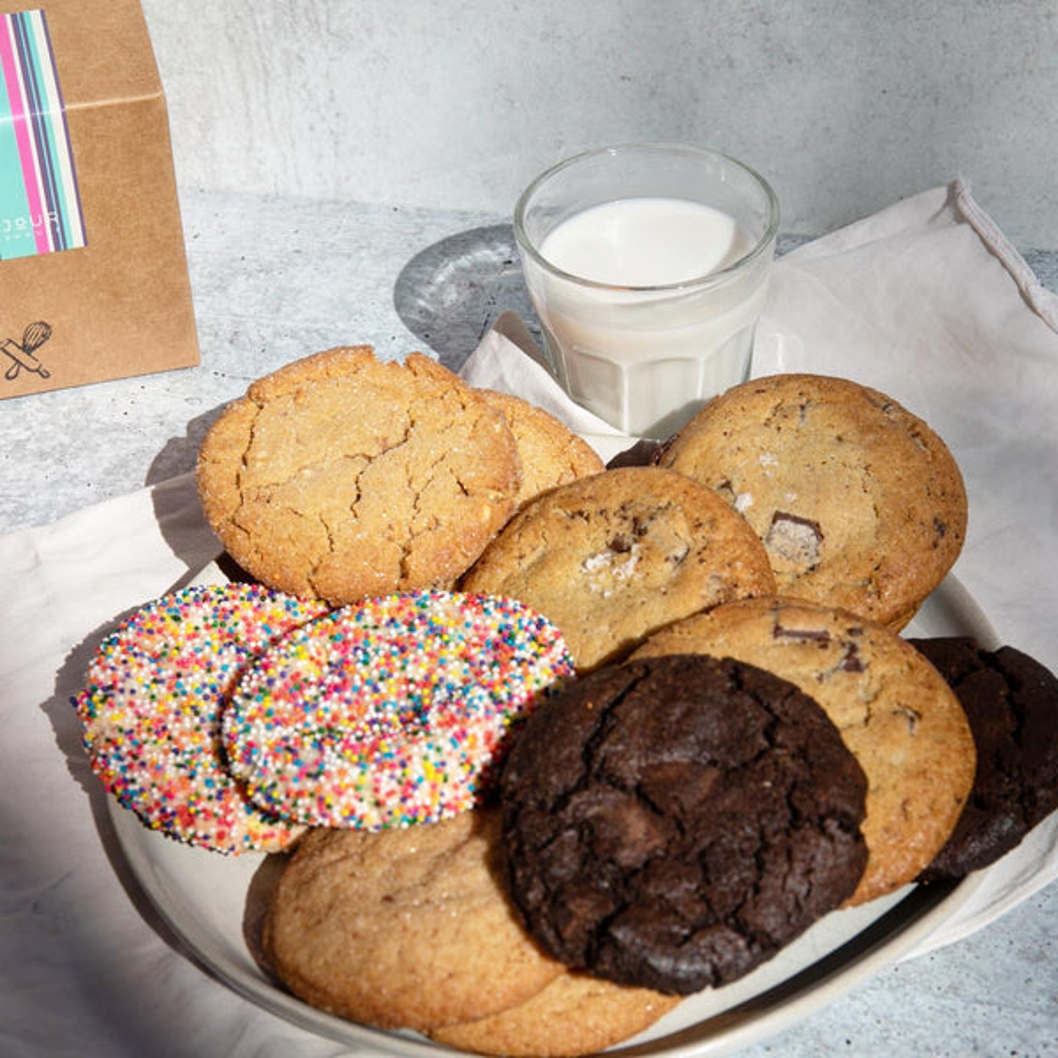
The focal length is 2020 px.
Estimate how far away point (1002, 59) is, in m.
0.689
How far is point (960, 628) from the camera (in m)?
0.520
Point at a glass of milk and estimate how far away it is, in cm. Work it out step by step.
Pixel: (646, 277)
Endpoints: (646, 436), (649, 143)
Span in the image = √((649 - 646)² + (436 - 143)²) = 293 px
Actual span ≈ 9.1 cm
Depth = focal length · actual span / span in the image = 2020 · 9.1 / 293 = 62.7 cm
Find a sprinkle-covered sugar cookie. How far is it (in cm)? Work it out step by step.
Pixel: (390, 707)
Endpoints: (231, 767), (563, 640)
Span in the image = √((563 - 231)² + (767 - 640)²) = 355 px
Actual span ≈ 8.3 cm
Depth = focal length · actual span / span in the image = 2020 · 8.3 / 355 = 47.2 cm
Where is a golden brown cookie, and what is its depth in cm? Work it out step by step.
Pixel: (864, 715)
Endpoints: (752, 602), (953, 827)
Span in the image = √((953 - 752)² + (827 - 602)²) = 302 px
Actual span ≈ 7.0 cm
Depth = focal length · actual span / span in the image = 2020 · 7.0 / 302 = 46.8 cm
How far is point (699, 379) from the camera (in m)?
0.631
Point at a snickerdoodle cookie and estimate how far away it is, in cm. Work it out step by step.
Pixel: (402, 926)
Endpoints: (268, 908), (561, 968)
Span in the image = √((561 - 268)² + (968 - 908)²) = 299 px
Actual span ≈ 6.6 cm
Depth = focal length · actual span / span in the image = 2020 · 6.6 / 299 = 44.6 cm
